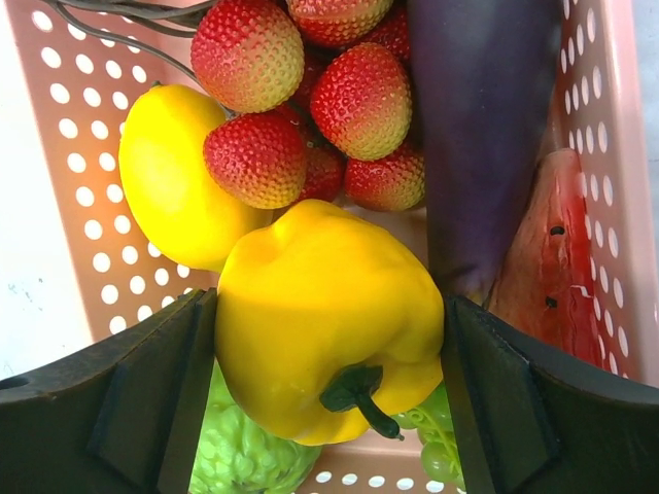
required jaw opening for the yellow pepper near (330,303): 2.6 in
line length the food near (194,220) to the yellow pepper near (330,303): 3.7 in
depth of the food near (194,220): 7.5 in
